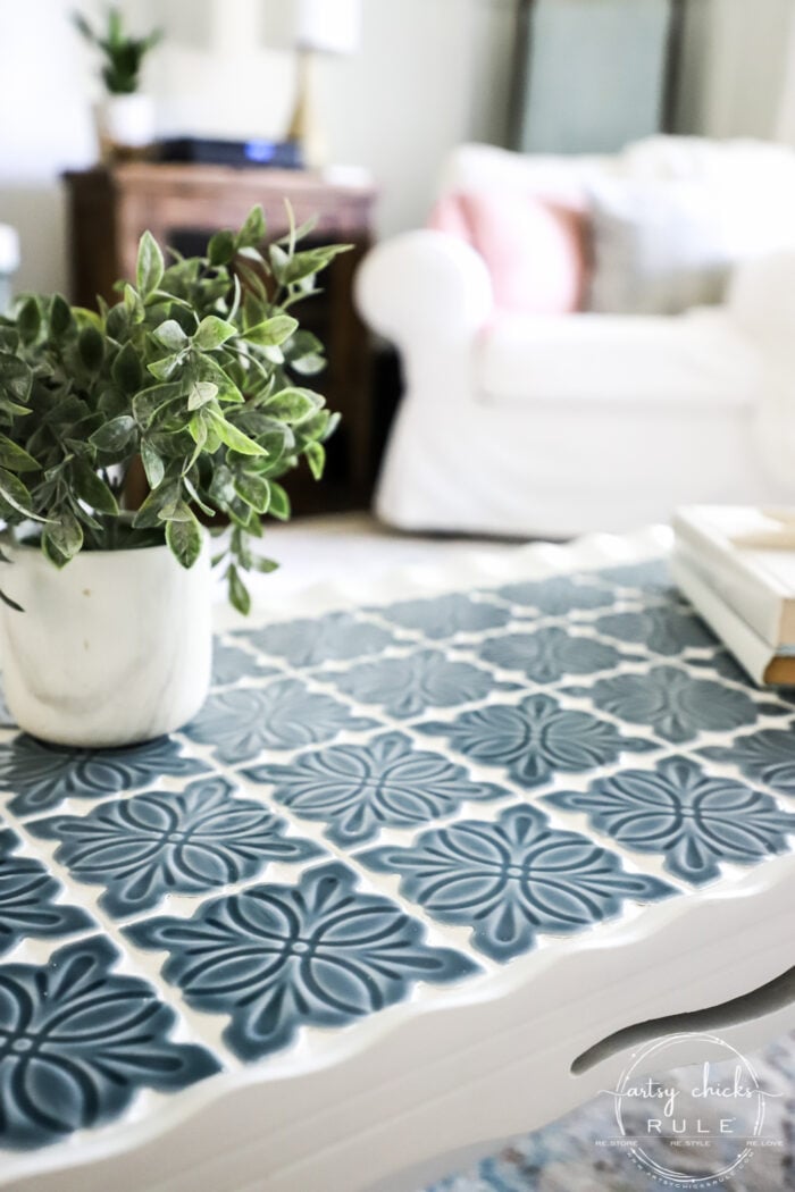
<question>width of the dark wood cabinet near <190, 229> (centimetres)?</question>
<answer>Somewhere near 58.1 centimetres.</answer>
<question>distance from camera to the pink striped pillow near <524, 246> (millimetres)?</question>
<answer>About 3888 millimetres from the camera.</answer>
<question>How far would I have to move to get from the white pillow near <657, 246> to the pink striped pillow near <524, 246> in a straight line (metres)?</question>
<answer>Approximately 0.286 metres.</answer>
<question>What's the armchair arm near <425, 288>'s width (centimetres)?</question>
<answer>Maybe 28.5 centimetres.</answer>
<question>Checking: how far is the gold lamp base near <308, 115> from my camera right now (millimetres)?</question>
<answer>Depth: 4087 millimetres.</answer>
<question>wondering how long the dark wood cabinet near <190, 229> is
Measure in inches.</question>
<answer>About 32.1 inches.</answer>
